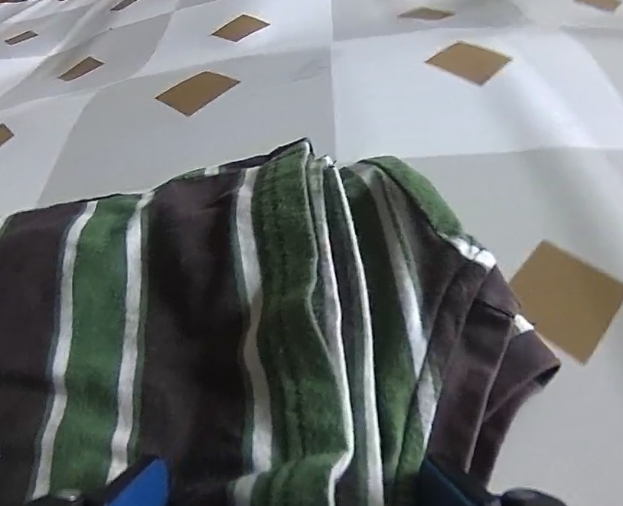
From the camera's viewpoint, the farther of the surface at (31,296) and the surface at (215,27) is the surface at (215,27).
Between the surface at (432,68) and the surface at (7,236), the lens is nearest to the surface at (7,236).
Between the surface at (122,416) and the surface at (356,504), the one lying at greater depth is the surface at (122,416).
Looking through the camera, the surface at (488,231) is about 23 centimetres away.
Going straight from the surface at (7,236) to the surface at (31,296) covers 4 centimetres.
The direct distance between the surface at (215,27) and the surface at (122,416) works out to 44 centimetres.
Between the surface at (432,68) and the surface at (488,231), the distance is 14 centimetres.
